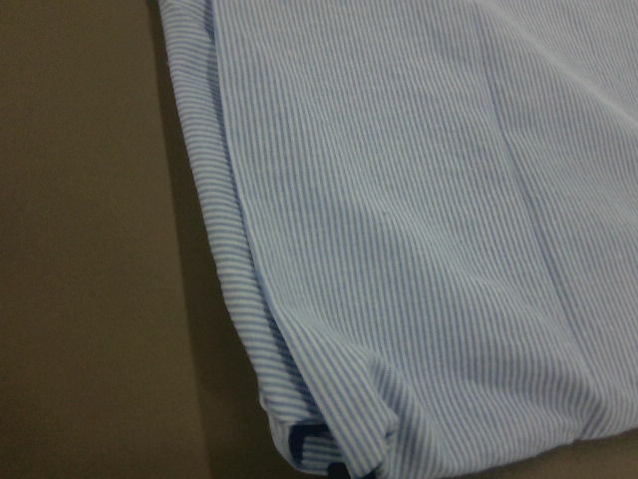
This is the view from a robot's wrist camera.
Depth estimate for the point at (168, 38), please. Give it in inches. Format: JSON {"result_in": 7.9}
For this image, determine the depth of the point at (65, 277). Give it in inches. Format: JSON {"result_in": 6.5}
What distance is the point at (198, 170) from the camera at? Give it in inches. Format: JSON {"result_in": 7.2}
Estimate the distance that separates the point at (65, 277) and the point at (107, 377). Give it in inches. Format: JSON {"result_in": 1.5}
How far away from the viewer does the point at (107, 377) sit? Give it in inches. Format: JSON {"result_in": 6.2}
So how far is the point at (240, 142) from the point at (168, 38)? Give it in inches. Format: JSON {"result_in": 2.3}
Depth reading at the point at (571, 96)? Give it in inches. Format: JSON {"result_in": 9.6}
